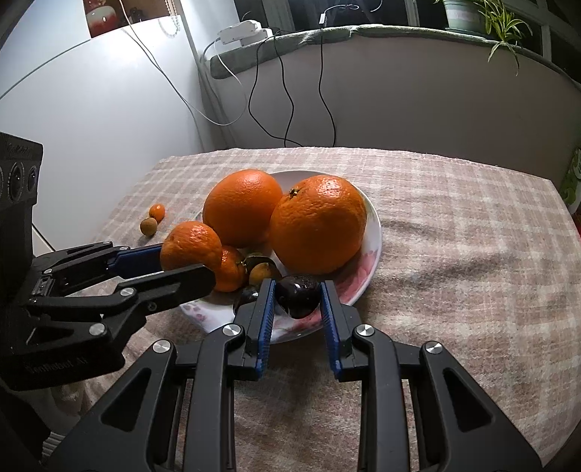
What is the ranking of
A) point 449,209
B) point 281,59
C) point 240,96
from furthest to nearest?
1. point 240,96
2. point 281,59
3. point 449,209

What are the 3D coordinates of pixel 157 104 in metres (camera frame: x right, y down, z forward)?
(-0.355, -0.341, 0.460)

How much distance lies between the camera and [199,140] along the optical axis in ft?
2.086

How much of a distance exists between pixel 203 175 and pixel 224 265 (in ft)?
0.821

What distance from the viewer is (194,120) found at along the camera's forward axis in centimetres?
59.4

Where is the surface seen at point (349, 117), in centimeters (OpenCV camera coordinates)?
(15.3, -30.8, 53.0)

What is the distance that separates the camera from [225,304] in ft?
0.551

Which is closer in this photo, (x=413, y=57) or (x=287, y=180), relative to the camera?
(x=287, y=180)

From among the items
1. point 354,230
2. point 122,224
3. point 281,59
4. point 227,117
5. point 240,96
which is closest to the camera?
point 354,230

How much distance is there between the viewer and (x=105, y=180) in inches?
15.03

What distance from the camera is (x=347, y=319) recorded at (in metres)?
0.090

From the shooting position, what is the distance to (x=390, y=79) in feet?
1.344

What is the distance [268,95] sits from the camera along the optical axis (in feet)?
1.760

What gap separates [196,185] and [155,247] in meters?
0.231

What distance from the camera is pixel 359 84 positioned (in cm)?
44.9

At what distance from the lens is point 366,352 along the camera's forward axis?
71mm

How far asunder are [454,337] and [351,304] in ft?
0.277

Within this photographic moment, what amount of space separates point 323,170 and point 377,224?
0.149m

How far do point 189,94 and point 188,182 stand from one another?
0.402 meters

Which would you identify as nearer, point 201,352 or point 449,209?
point 201,352

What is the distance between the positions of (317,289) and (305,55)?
1.822 feet

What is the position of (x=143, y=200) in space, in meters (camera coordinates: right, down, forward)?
(-0.276, -0.065, 0.364)

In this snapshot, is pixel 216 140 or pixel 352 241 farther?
pixel 216 140
